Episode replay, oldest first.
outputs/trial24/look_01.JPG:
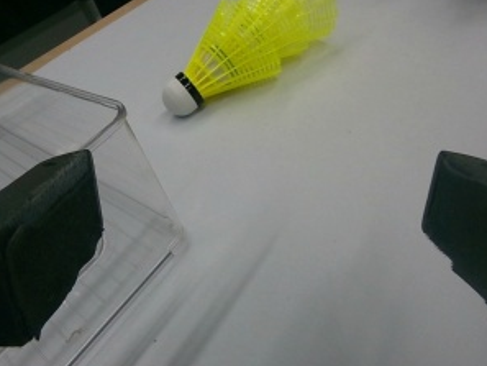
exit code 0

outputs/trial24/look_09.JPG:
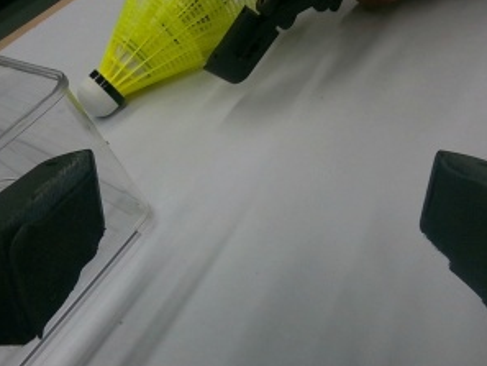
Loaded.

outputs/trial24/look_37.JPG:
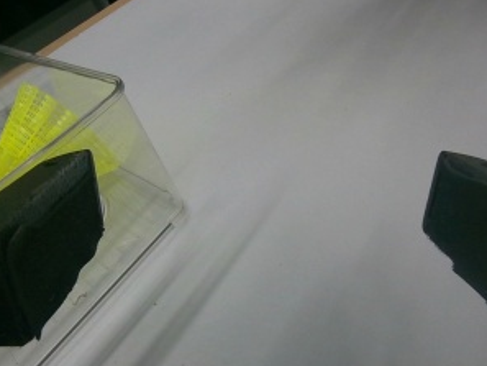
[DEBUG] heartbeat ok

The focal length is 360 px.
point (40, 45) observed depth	155.6 centimetres
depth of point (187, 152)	22.5 centimetres
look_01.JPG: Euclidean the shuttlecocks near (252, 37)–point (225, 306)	17.9 centimetres
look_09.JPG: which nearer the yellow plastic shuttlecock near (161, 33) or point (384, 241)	point (384, 241)
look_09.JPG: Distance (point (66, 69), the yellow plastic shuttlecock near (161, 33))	12.1 centimetres
